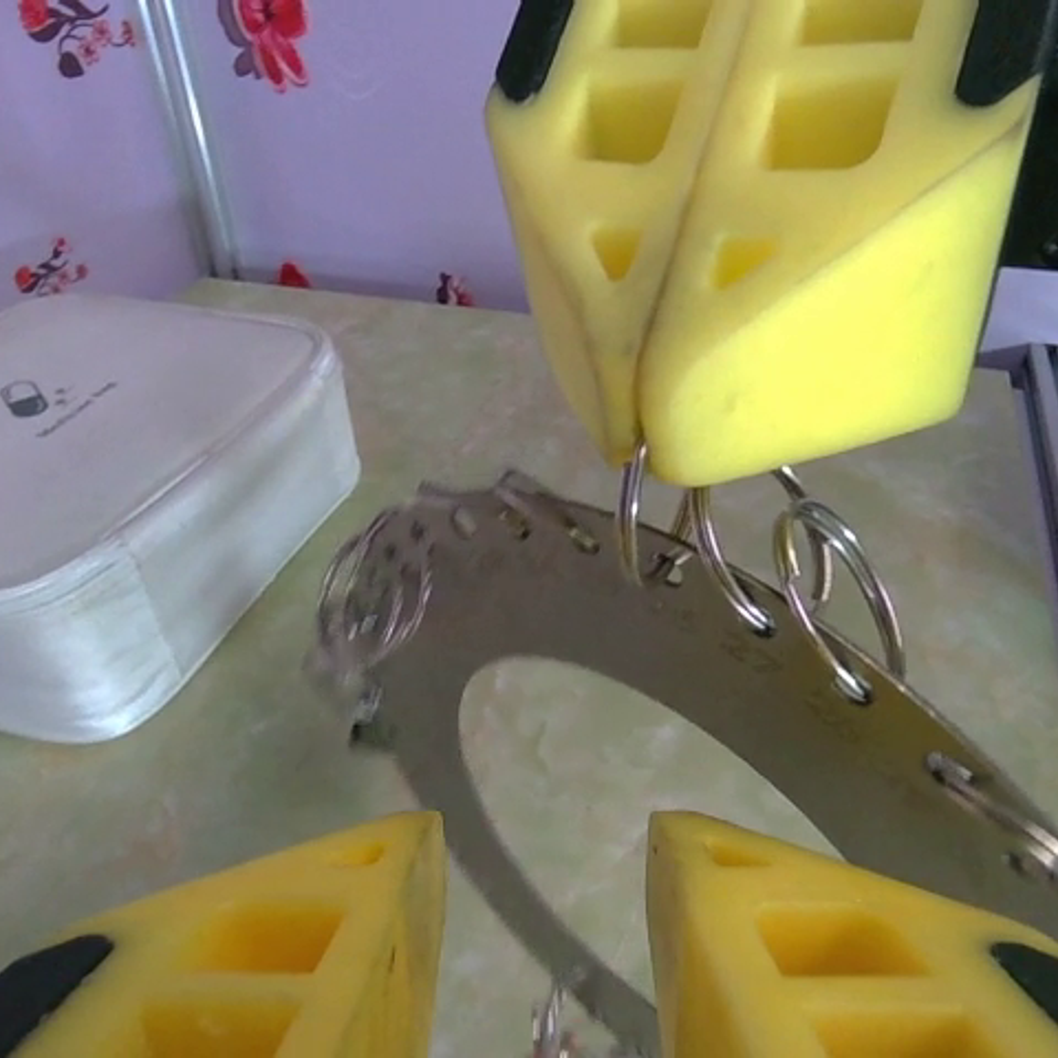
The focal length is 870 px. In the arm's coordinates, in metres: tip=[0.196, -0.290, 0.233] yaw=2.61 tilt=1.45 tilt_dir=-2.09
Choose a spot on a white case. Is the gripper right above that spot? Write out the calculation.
White case: at (71, 494)
Where the gripper would land: below the image
Gap right in the image ≈ -0.215 m
Gap up in the image ≈ 0.246 m
Image right, in the arm's axes = (cos(yaw), sin(yaw)) = (cos(2.61), sin(2.61)) = (-0.862, 0.507)
Image up, in the arm's axes = (-sin(yaw), cos(yaw)) = (-0.507, -0.862)
Move = gap right · image right + gap up · image up = -0.215 · (-0.862, 0.507) + 0.246 · (-0.507, -0.862) = (0.061, -0.321) m
New position = tip + move = (0.196, -0.290) + (0.061, -0.321) = (0.257, -0.611) m
Distance to move = √(0.061² + (-0.321)²) = 0.327 m
Lined up (within 0.02 m)? 0.327 ≥ 0.02, so no
